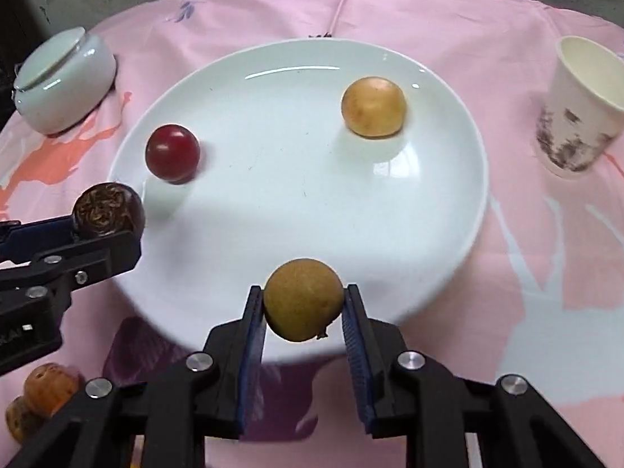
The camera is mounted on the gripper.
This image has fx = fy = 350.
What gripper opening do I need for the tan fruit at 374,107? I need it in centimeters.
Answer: 4.6 cm
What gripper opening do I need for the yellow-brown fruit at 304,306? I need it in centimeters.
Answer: 2.6 cm
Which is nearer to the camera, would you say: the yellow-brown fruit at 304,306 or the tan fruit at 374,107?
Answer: The yellow-brown fruit
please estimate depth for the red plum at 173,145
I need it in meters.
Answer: 0.221 m
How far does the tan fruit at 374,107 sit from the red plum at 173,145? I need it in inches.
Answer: 5.4 in
